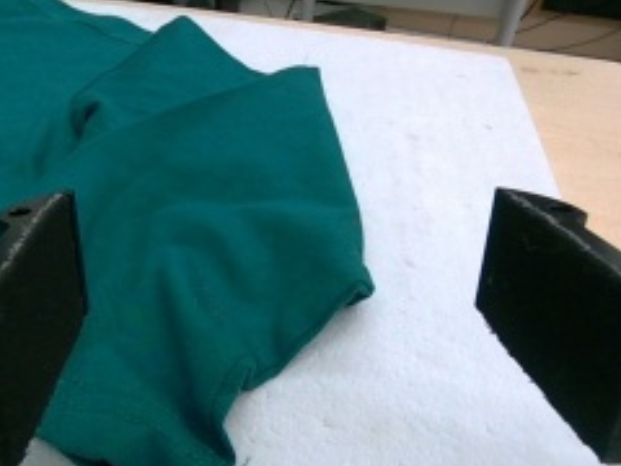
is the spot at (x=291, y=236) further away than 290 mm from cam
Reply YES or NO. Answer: NO
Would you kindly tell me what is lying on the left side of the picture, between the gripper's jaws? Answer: It is a piece of green fabric, possibly a garment.
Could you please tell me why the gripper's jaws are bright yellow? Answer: They're actually black, not yellow.
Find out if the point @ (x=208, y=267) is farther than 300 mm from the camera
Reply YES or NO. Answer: NO
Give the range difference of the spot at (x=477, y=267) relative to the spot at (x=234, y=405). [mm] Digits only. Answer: 58
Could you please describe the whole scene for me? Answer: A rumpled teal-green cloth lies on a white sheet or board, which rests on a light wooden surface. Two black gripper jaws show at the left and right edges. Some legs or posts and cables can be seen in the background at the top.
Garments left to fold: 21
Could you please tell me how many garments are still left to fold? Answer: 21 garments
